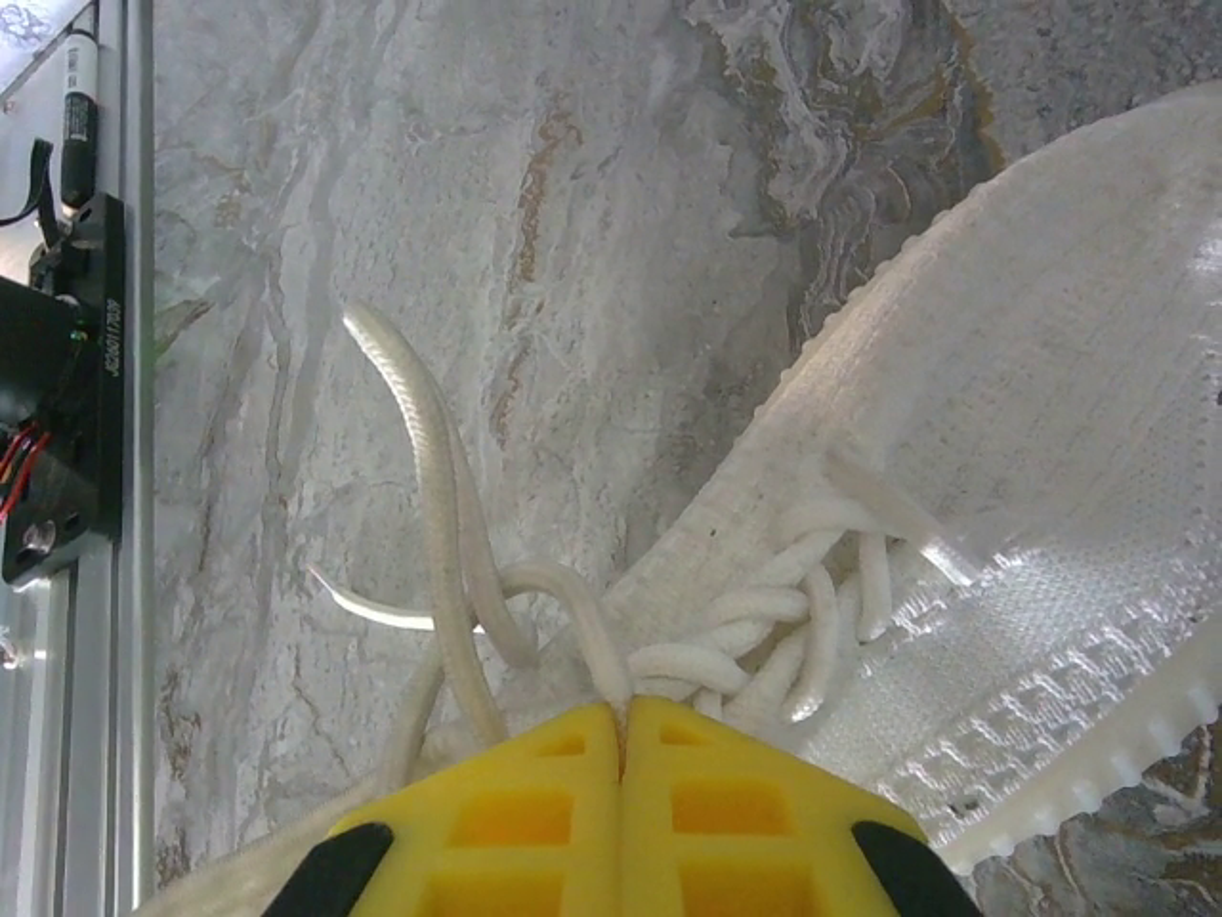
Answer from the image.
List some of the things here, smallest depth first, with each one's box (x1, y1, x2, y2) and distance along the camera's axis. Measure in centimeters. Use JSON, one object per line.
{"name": "translucent white mesh shoe", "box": [147, 86, 1222, 913], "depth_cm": 12.2}
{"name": "black and white marker", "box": [61, 31, 99, 210], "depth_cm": 43.3}

